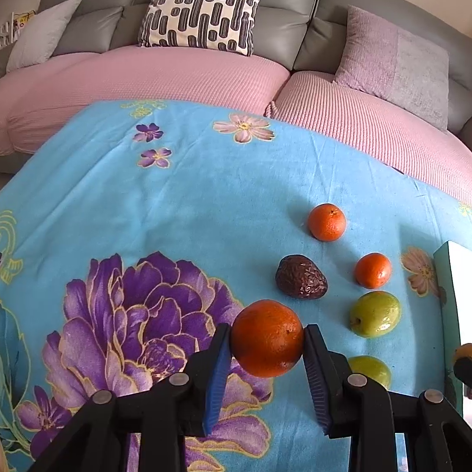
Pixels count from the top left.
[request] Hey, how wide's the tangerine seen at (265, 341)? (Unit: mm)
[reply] around 31 millimetres
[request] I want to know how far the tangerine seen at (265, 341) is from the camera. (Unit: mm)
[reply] around 101 millimetres
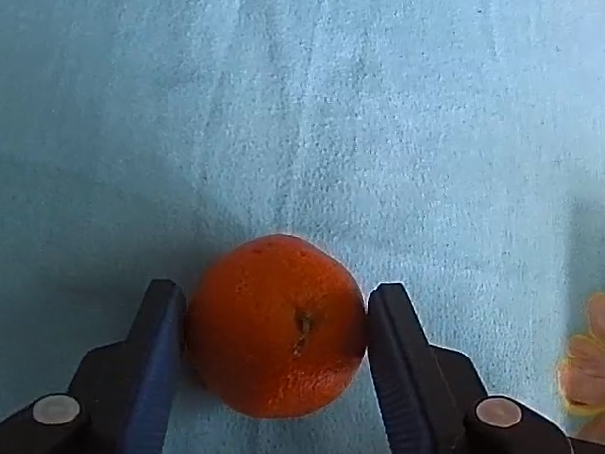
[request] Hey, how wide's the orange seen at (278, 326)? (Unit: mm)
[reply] around 36 millimetres
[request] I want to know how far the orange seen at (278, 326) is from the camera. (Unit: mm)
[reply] around 109 millimetres
